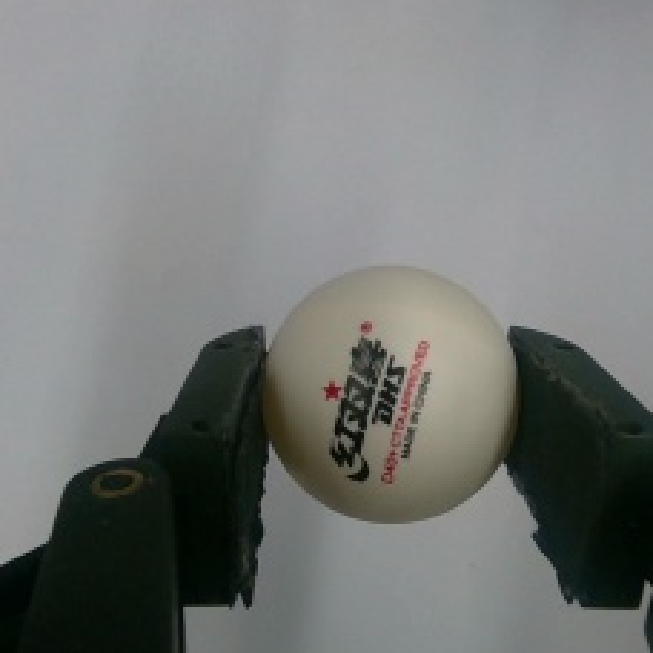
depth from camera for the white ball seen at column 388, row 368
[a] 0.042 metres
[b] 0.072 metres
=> [b] 0.072 metres
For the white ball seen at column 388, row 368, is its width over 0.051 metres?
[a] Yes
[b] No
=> [b] No
